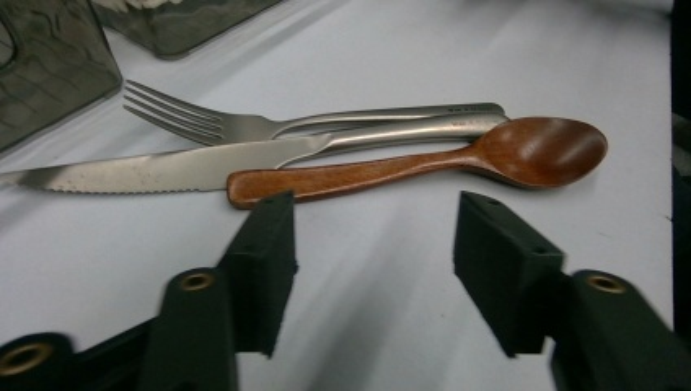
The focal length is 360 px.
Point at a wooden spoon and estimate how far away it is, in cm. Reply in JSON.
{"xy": [538, 152], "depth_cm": 17.2}
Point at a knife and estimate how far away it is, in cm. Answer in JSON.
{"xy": [193, 170], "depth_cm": 14.9}
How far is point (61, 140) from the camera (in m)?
0.152
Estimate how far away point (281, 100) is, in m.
0.187
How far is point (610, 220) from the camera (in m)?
0.172
